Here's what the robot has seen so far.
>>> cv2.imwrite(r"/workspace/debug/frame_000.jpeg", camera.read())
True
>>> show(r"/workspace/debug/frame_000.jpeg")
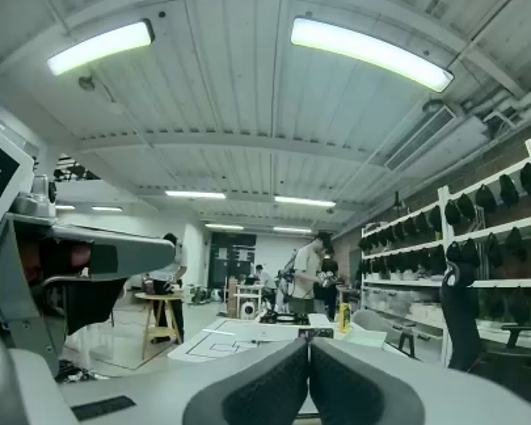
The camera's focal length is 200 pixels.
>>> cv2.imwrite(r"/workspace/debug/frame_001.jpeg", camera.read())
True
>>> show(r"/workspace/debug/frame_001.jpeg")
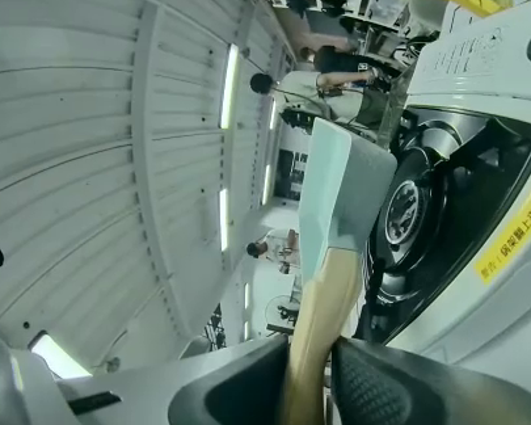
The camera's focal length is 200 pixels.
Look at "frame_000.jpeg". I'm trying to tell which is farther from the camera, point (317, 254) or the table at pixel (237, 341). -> It's point (317, 254).
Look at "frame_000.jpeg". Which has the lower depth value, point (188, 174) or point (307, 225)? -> It looks like point (188, 174) is nearer.
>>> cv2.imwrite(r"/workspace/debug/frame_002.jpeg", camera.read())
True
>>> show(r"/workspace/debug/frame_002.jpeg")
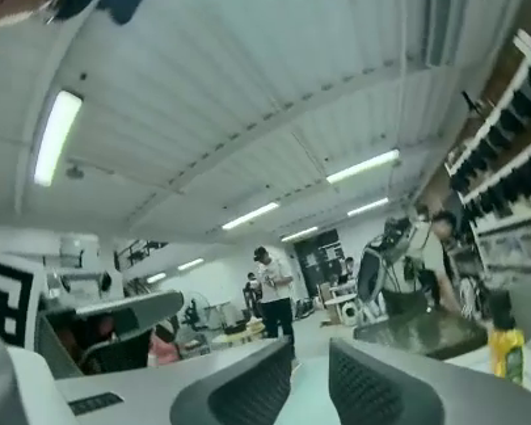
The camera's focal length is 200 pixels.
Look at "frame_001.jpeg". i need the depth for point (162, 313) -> Depth: 3.01 m.
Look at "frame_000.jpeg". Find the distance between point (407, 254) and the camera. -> 2.08 m.
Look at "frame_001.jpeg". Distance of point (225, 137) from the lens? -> 4.02 m, roughly.
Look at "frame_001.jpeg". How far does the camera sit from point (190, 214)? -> Around 3.53 m.
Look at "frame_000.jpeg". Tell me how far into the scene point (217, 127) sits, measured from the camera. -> The depth is 2.85 m.
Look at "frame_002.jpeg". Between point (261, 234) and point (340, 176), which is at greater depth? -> Farther: point (261, 234)
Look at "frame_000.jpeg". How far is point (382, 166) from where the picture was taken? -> About 2.76 m.
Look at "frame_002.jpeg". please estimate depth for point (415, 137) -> 3.10 m or so.
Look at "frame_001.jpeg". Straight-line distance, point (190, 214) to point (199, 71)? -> ~2.30 m
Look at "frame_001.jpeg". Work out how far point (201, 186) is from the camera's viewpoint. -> About 3.67 m from the camera.
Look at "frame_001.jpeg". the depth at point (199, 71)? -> It's 2.75 m away.
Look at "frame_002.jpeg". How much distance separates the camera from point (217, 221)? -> I'd estimate 4.94 m.
